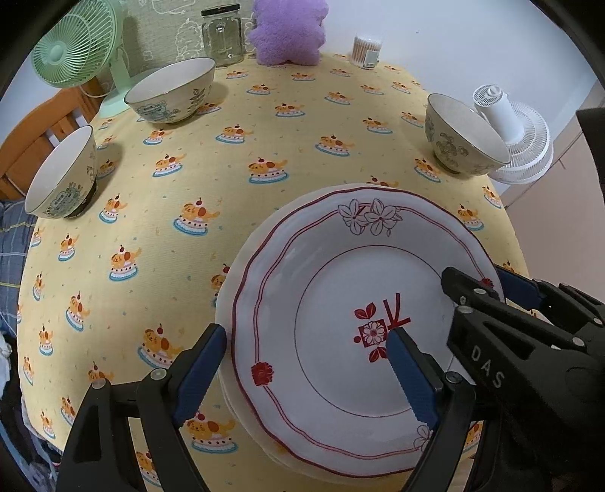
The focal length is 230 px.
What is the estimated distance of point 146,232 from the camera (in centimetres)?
17.8

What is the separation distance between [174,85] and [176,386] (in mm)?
358

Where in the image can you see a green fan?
(72, 52)

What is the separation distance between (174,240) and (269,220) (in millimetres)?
99

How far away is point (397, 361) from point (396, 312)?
0.171 feet

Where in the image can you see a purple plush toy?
(287,30)

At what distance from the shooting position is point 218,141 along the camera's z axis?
22.2 cm

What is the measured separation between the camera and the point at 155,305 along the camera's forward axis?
15.7cm

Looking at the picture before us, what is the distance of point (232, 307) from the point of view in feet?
0.392

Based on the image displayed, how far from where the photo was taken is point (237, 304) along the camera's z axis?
0.393 ft

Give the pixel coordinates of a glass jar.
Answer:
[223, 34]

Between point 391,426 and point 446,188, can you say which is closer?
point 391,426

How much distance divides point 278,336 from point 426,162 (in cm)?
25.9

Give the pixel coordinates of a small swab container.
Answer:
(365, 51)

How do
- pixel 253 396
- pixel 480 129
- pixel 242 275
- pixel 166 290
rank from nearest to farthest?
pixel 253 396, pixel 242 275, pixel 166 290, pixel 480 129

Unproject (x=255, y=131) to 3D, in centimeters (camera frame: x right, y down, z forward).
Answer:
(-5.7, -15.1, 23.0)

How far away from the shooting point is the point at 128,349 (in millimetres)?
142

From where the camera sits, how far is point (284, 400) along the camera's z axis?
0.111m

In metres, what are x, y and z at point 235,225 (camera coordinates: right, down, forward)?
(-0.058, -0.032, 0.186)

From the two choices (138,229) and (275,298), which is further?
(138,229)

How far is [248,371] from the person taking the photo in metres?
0.110
